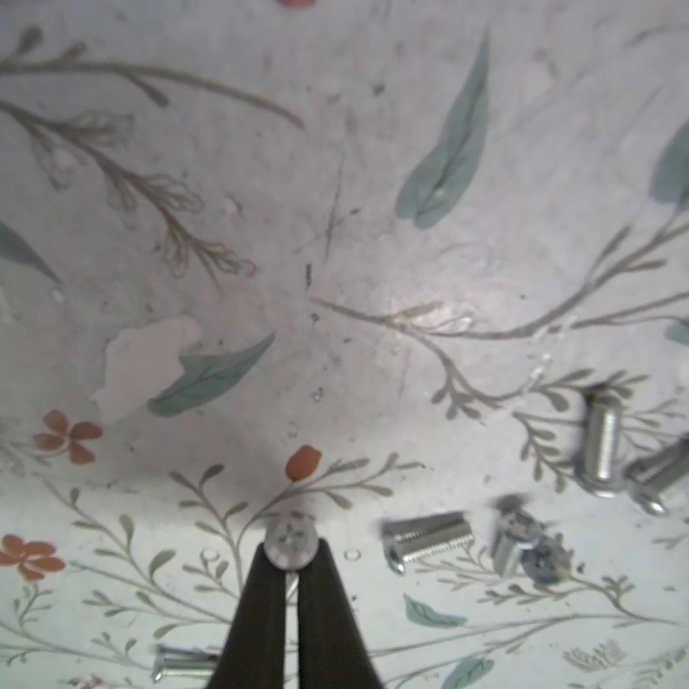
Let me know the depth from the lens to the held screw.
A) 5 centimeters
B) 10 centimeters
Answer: B
